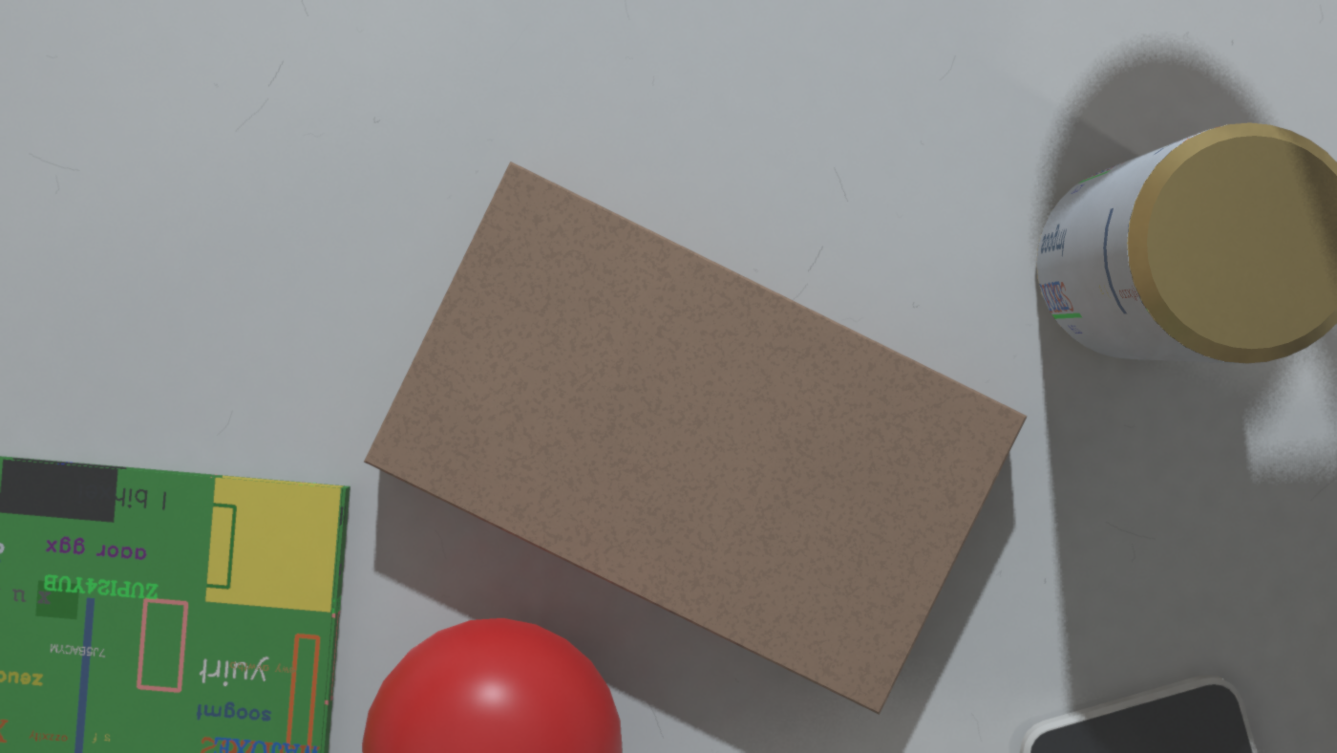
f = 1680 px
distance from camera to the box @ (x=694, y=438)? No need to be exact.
55 centimeters

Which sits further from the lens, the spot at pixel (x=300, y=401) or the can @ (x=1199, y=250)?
The spot at pixel (x=300, y=401)

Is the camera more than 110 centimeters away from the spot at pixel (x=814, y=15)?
No

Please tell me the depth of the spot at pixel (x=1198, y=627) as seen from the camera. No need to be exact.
58 centimeters

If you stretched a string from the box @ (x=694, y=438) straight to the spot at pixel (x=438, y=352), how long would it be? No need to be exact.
9 centimeters

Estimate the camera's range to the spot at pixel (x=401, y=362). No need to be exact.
58 centimeters

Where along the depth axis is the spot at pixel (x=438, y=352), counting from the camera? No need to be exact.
55 centimeters

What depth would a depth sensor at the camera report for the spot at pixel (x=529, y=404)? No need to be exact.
55 centimeters

